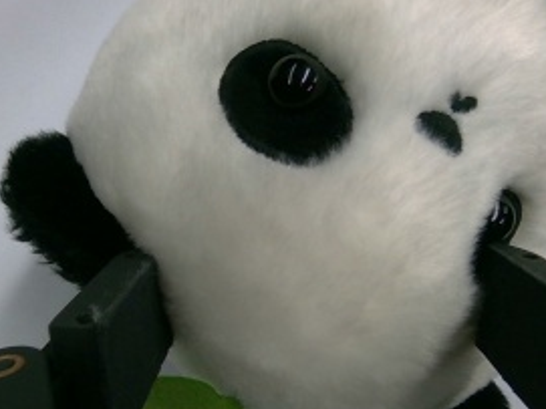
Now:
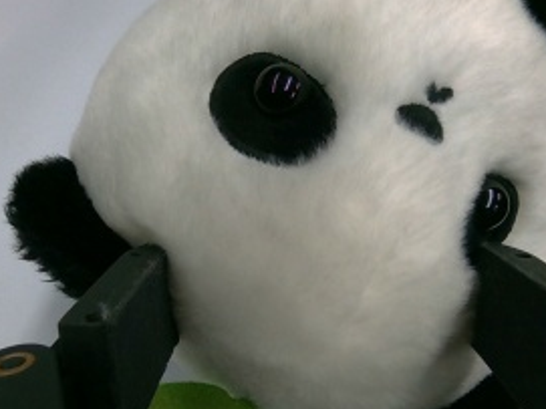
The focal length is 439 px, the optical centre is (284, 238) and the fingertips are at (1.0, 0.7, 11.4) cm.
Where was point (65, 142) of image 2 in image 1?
[62, 114]
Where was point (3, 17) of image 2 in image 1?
out of view
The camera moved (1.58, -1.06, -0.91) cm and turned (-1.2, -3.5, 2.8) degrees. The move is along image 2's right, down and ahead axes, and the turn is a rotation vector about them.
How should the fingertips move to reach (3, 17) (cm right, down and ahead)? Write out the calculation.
In image 1: out of view, so can't triangulate
Estimated depth ≈ 22.3 cm
Right of the camera ≈ -14.5 cm
Down from the camera ≈ -11.4 cm
Offset = (right, down, depth) - fingertips = (-14.5, -11.4, 22.3) - (1.0, 0.7, 11.4) = (-15.5, -12.1, 10.9) cm
If I closed now, would that point be between the fingertips? no
